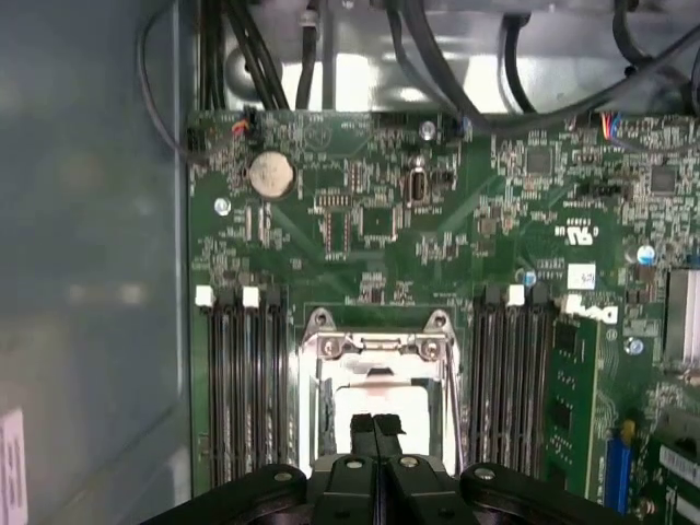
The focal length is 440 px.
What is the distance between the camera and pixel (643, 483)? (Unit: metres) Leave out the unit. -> 0.188
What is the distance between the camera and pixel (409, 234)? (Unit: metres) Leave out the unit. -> 0.202
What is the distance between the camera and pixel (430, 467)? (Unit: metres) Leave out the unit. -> 0.111
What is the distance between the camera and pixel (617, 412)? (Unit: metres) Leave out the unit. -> 0.207
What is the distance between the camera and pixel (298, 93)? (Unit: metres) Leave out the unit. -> 0.213
